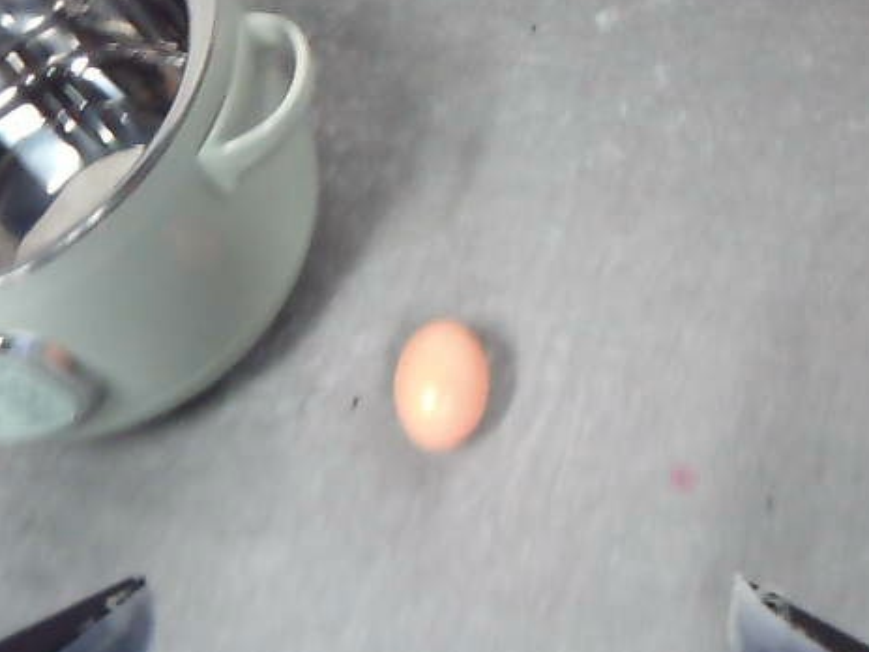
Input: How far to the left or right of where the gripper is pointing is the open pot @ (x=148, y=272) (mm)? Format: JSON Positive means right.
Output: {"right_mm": -121}
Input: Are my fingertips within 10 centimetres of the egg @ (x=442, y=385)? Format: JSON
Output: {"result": false}
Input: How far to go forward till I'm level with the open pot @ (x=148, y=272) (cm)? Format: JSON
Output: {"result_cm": 21.8}
